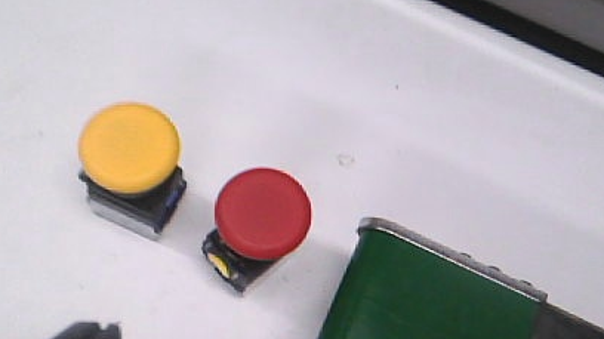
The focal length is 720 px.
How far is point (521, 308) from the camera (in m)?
0.295
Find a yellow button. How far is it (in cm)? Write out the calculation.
Position in the image: (128, 147)
Opposite edges: (79, 148), (179, 148)
Apparent span = 179 - 79 = 100 px
True span: about 3.8 cm
Distance = focal length * true span / apparent span = 720 * 3.8 / 100 = 27.4 cm
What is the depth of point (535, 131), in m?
0.405
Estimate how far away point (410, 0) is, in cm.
42.0
